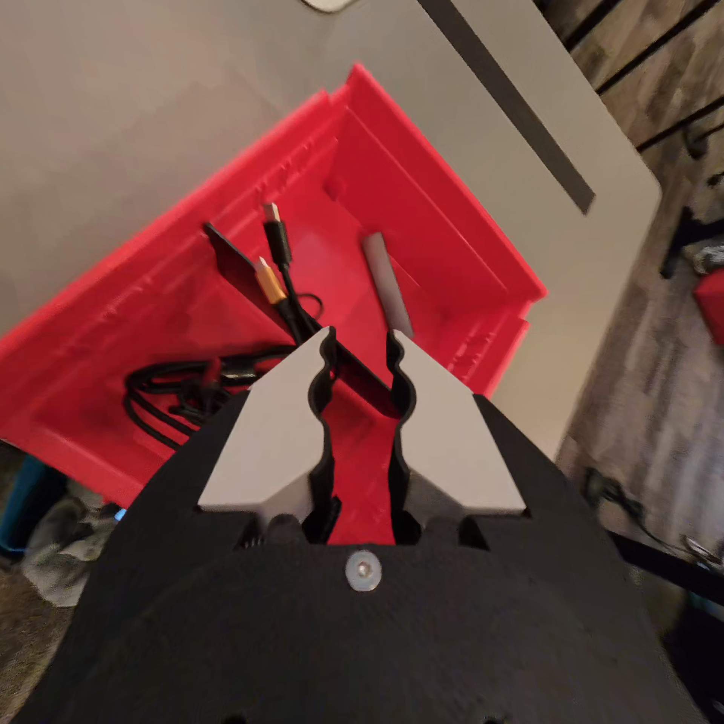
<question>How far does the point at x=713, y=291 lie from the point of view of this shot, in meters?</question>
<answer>approximately 1.809 meters</answer>
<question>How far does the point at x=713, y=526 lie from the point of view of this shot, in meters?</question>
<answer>approximately 1.803 meters</answer>
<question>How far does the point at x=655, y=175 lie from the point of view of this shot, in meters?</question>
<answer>approximately 1.824 meters</answer>
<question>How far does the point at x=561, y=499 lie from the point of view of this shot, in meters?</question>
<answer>approximately 0.065 meters</answer>
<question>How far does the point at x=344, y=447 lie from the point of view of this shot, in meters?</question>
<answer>approximately 0.274 meters</answer>
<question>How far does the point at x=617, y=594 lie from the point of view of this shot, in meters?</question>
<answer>approximately 0.051 meters</answer>
